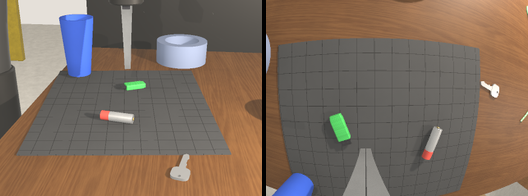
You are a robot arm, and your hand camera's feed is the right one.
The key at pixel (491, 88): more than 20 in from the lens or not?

no

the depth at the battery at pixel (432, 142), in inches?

8.2

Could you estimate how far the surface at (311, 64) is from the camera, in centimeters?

17.3

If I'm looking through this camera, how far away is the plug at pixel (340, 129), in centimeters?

18.3

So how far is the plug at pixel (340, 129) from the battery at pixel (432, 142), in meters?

0.131

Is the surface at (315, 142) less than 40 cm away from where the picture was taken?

yes

